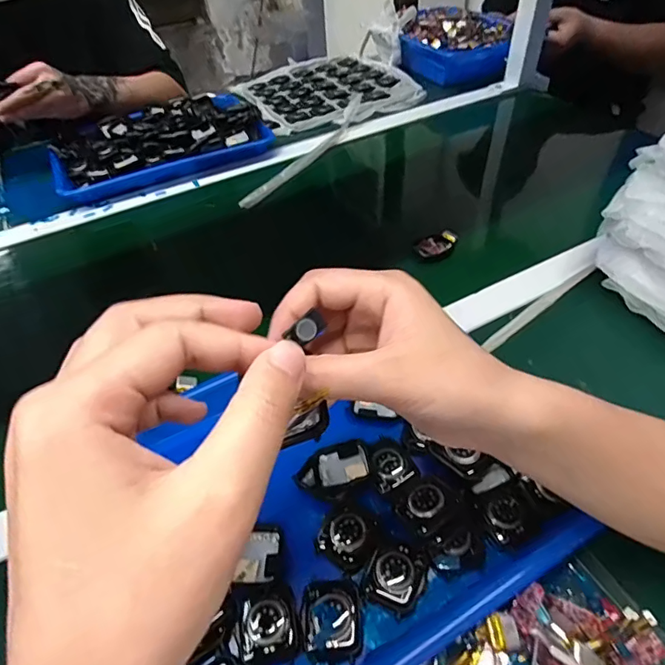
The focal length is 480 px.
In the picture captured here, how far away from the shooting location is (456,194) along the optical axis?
1798 millimetres

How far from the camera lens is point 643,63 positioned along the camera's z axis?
3.438 ft

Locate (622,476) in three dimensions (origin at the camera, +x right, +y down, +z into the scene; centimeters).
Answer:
(15.2, 7.5, 25.2)

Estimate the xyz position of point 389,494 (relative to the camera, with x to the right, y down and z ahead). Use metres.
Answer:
(0.041, 0.116, 0.344)

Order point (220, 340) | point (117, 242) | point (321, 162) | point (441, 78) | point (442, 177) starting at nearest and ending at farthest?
point (220, 340)
point (117, 242)
point (441, 78)
point (442, 177)
point (321, 162)

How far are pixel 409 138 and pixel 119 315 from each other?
1713 millimetres

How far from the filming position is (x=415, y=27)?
0.971 m

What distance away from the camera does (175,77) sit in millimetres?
966

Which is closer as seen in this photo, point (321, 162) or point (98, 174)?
point (98, 174)

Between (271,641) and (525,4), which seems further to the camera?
(525,4)

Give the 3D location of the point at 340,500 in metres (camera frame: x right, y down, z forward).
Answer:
(0.006, 0.118, 0.337)

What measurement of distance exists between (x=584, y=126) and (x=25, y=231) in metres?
1.216

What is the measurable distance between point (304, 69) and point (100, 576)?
1.080 meters

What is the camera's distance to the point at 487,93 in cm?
87.6

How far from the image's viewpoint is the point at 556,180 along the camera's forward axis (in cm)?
132.2

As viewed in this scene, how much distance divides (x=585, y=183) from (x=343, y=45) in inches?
42.87

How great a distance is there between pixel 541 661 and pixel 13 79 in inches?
36.02

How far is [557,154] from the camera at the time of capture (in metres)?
1.276

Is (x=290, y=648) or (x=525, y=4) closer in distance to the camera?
(x=290, y=648)

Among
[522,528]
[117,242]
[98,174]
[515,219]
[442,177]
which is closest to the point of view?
[522,528]

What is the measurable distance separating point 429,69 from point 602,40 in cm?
37.3

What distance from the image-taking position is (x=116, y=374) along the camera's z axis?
0.417ft

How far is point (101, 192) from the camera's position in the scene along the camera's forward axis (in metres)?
0.697
